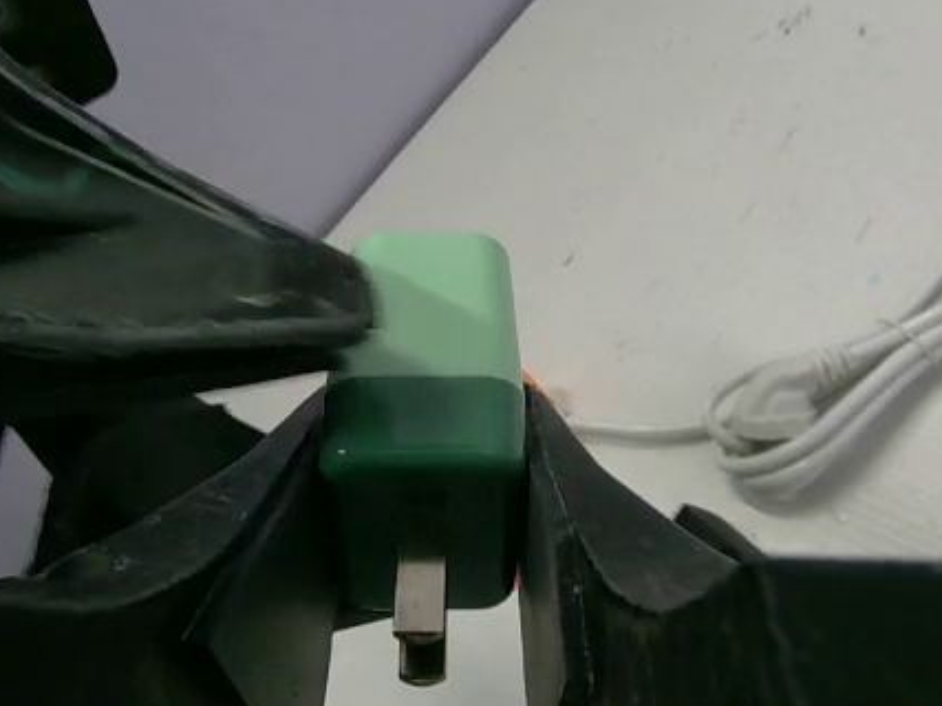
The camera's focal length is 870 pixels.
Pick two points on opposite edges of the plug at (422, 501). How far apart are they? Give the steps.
True span ≈ 6.3 cm
Opposite edges: (422, 234), (422, 682)
Span in the image = 682 - 234 = 448 px
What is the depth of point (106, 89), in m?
0.228
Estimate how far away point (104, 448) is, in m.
0.172
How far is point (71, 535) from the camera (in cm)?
16.1
